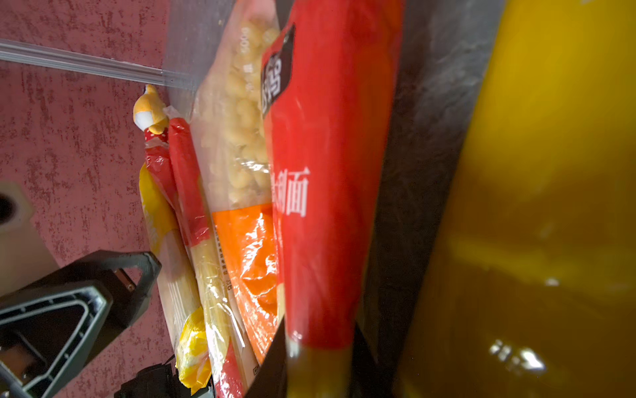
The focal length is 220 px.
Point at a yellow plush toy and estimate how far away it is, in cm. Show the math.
Location: (149, 116)
Endpoints: (142, 129), (160, 99)
Size in pixels = √((160 − 142)² + (129 − 99)²) = 35 px
Physical size ≈ 9.3 cm
Distance from the camera = focal length × physical size ÷ size in pixels = 220 × 9.3 ÷ 35 = 58.5 cm
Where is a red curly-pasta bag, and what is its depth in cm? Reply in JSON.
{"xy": [330, 61], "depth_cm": 5.6}
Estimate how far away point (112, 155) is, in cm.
66.5
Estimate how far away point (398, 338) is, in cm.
10.9
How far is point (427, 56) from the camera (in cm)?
8.6
